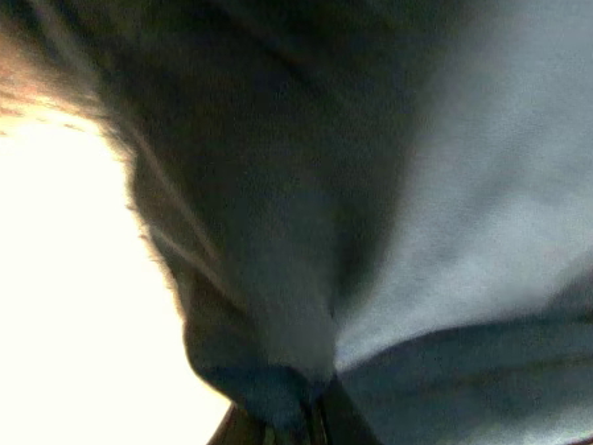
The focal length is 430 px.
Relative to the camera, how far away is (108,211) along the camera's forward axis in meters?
0.11

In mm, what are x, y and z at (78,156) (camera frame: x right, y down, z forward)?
(-50, -15, 97)

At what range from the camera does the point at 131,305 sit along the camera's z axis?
0.13m

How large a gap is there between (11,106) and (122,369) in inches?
3.74

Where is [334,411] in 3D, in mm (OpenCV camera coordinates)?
(6, 29, 66)

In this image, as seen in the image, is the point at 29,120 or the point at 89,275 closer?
the point at 29,120

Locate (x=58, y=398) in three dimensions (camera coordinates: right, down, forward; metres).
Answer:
(-0.080, 0.059, 0.142)

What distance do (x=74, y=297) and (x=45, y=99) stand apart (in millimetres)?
57

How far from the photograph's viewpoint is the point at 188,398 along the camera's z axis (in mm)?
169

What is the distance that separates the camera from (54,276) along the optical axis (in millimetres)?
113

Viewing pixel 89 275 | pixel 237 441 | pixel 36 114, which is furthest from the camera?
pixel 89 275

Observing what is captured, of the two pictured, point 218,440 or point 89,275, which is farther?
point 89,275

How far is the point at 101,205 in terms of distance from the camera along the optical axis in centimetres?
10.6

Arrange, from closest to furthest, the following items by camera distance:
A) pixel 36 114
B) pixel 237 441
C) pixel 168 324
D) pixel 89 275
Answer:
pixel 237 441 < pixel 36 114 < pixel 89 275 < pixel 168 324

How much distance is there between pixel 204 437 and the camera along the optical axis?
189mm

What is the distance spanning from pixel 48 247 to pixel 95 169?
1.00 inches

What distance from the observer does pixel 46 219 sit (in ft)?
0.34

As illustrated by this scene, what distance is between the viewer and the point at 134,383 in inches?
6.00

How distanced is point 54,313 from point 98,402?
4.9cm

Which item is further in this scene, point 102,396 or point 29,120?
point 102,396

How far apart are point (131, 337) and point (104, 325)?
0.037 ft

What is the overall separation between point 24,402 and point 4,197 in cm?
7.9

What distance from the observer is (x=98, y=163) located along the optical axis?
0.10 metres
